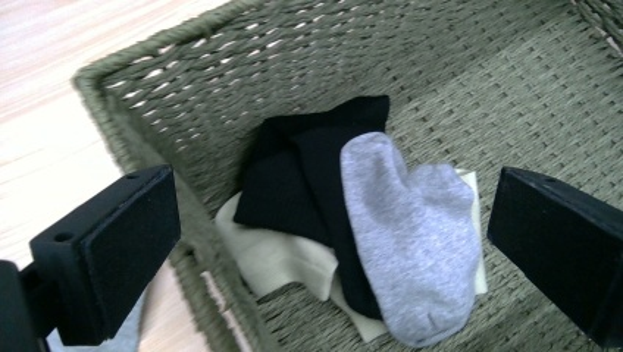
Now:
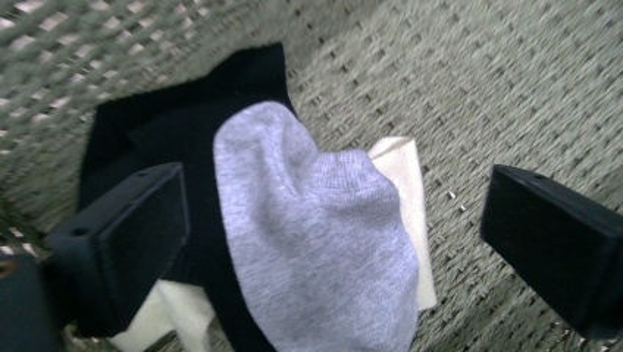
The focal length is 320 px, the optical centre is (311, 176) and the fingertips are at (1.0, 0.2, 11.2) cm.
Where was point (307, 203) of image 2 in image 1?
[413, 193]
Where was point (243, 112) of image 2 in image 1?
[360, 136]
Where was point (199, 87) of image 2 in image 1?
[331, 116]
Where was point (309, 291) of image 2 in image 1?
[408, 252]
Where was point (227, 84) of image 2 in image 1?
[349, 117]
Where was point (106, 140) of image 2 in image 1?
[269, 141]
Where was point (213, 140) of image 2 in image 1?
[341, 151]
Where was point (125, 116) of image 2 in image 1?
[285, 128]
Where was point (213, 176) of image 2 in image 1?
[340, 174]
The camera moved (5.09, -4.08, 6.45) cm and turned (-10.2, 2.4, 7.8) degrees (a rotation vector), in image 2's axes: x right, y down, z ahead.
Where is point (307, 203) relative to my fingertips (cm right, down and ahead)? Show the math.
Match in image 1: (413, 193)
Lens distortion: small
Corrected for the turn = (413, 193) rotated by (10.2, -2.4, -7.8) degrees = (397, 123)
Disparity in x = 397 - 307 = 90 px
Pixels from centre = 397 - 311 = 86 px
Depth = (focal length · move right - pixels from centre · move ahead) / disparity = (320 · 5.09 - 86 · 6.45) / 90 = (1628.8 - 554.7) / 90 = 1074.1 / 90 = 11.9 cm
Right of the camera = (x - centre x) · depth / focal length = (307 - 311) · 11.9 / 320 = -0.1 cm
Down from the camera = (y - centre y) · depth / focal length = (203 - 176) · 11.9 / 320 = 1.0 cm
Offset = (right, down, depth) - fingertips = (-0.1, 1.0, 11.9) - (1.0, 0.2, 11.2) = (-1.1, 0.8, 0.7) cm
Between the fingers? maybe
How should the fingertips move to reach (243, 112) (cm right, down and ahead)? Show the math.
Match in image 1: (360, 136)
Lens distortion: small
Corrected for the turn = (360, 136) rotated by (10.2, -2.4, -7.8) degrees = (338, 71)
Disparity in x = 338 - 243 = 95 px
Pixels from centre = 338 - 311 = 27 px
Depth = (focal length · move right - pixels from centre · move ahead) / disparity = (320 · 5.09 - 27 · 6.45) / 95 = (1628.8 - 174.15) / 95 = 1454.65 / 95 = 15.3 cm
Right of the camera = (x - centre x) · depth / focal length = (243 - 311) · 15.3 / 320 = -3.3 cm
Down from the camera = (y - centre y) · depth / focal length = (112 - 176) · 15.3 / 320 = -3.1 cm
Offset = (right, down, depth) - fingertips = (-3.3, -3.1, 15.3) - (1.0, 0.2, 11.2) = (-4.3, -3.3, 4.1) cm
Between the fingers? no
